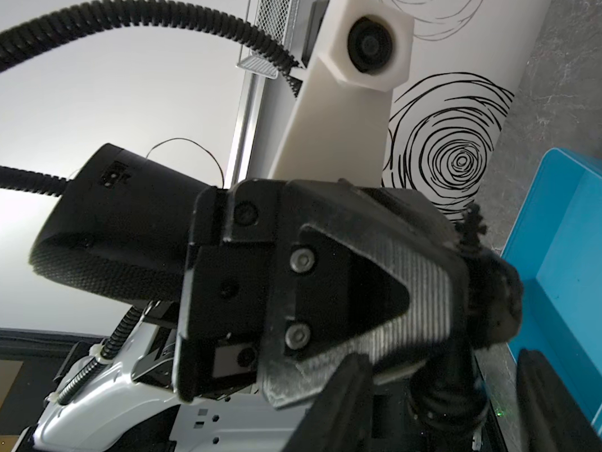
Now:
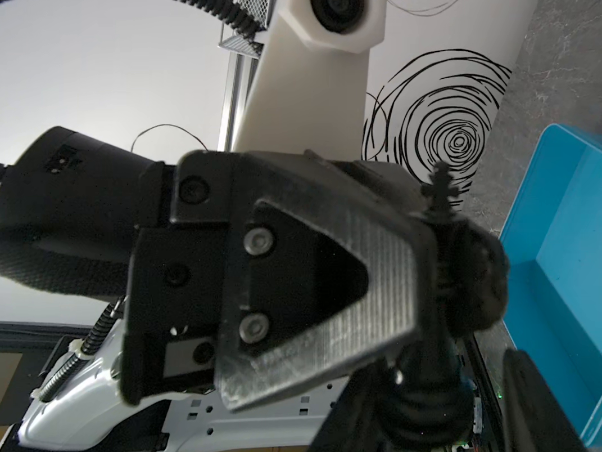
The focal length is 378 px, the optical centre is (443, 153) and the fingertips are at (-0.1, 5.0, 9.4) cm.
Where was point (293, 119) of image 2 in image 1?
[326, 149]
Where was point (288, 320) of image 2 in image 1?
[327, 329]
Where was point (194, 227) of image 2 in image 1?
[244, 246]
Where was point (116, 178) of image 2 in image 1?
[161, 193]
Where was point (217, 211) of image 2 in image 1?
[265, 233]
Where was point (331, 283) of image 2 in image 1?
[363, 298]
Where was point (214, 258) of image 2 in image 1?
[260, 272]
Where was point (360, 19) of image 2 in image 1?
[388, 62]
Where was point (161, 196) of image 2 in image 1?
[215, 217]
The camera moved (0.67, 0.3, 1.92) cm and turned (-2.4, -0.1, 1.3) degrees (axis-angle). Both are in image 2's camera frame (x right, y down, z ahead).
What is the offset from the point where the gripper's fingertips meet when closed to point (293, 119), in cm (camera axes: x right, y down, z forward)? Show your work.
In image 1: (326, 149)
Lens distortion: small
With the camera's turn undone = (326, 149) rotated by (2.4, 0.1, -1.3) degrees = (326, 136)
Parallax in x = 326 − 293 = 33 px
Pixels from centre = 326 − 443 = -117 px
Depth = (focal length × move right − pixels from centre × move ahead) ÷ parallax = (378 × 0.67 − (-117) × 1.92) ÷ 33 = (253.26 − (-224.64)) ÷ 33 = 477.9 ÷ 33 = 14.5 cm
Right of the camera = (x − centre x) × depth ÷ focal length = (293 − 443) × 14.5 ÷ 378 = -5.8 cm
Down from the camera = (y − centre y) × depth ÷ focal length = (119 − 153) × 14.5 ÷ 378 = -1.3 cm
Offset = (right, down, depth) − fingertips = (-5.8, -1.3, 14.5) − (-0.1, 5.0, 9.4) = (-5.7, -6.3, 5.1) cm
Is that point where the fingertips would close? no
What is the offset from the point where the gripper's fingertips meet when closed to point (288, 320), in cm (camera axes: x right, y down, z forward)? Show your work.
In image 1: (327, 329)
Lens distortion: small
With the camera's turn undone = (327, 329) rotated by (2.4, 0.1, -1.3) degrees = (334, 313)
Parallax in x = 334 − 288 = 46 px
Pixels from centre = 334 − 443 = -109 px
Depth = (focal length × move right − pixels from centre × move ahead) ÷ parallax = (378 × 0.67 − (-109) × 1.92) ÷ 46 = (253.26 − (-209.28)) ÷ 46 = 462.54 ÷ 46 = 10.1 cm
Right of the camera ≈ -4.1 cm
Down from the camera ≈ 4.1 cm
Offset = (right, down, depth) − fingertips = (-4.1, 4.1, 10.1) − (-0.1, 5.0, 9.4) = (-4.0, -0.9, 0.7) cm
Is that point where the fingertips would close? maybe
